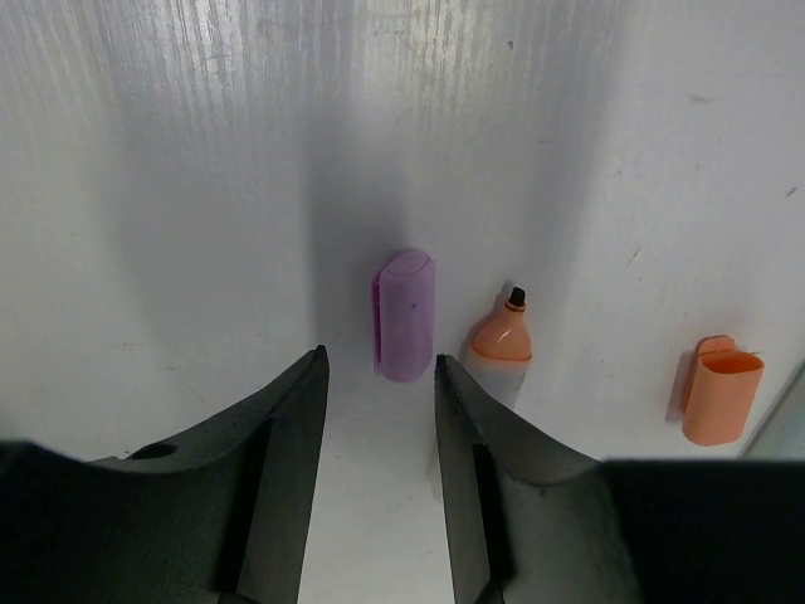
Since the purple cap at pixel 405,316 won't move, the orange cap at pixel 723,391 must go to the left in the image to meet it.
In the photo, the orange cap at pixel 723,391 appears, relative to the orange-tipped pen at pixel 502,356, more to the right.
